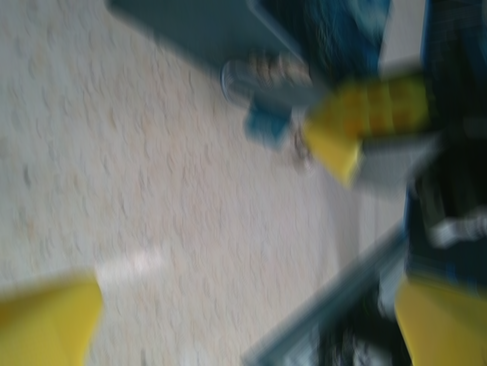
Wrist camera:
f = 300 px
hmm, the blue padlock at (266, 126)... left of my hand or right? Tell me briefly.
From what I can see, right.
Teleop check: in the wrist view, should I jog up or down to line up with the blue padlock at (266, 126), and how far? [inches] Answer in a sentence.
Move 0.9 inches up.
